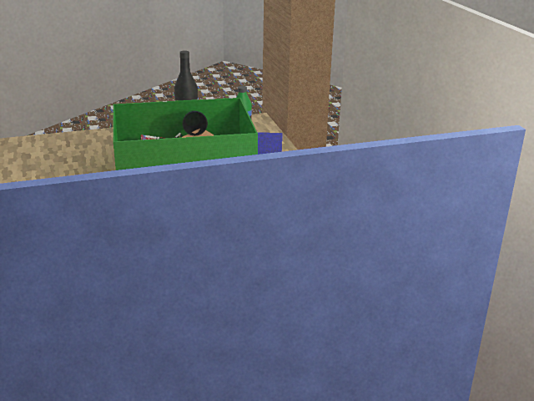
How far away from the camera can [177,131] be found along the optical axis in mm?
2190

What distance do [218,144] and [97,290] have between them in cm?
93.5

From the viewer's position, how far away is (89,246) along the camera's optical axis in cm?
99.8

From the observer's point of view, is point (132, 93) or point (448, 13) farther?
point (132, 93)

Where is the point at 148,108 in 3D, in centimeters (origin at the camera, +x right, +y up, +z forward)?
(-37.0, 28.9, 213.5)

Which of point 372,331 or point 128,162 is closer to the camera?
point 372,331

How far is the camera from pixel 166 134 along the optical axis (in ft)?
7.17

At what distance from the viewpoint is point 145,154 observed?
6.188ft

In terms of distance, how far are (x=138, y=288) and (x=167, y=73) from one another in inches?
183.40

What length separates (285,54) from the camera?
11.917ft

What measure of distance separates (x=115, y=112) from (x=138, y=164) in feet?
1.00

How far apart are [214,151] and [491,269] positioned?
904 mm

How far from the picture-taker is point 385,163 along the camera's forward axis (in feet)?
3.57

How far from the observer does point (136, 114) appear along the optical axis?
2.14m

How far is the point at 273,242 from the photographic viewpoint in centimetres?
109.4

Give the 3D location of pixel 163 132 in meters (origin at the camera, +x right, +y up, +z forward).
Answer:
(-0.330, 0.218, 2.182)

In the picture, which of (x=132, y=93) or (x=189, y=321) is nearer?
(x=189, y=321)
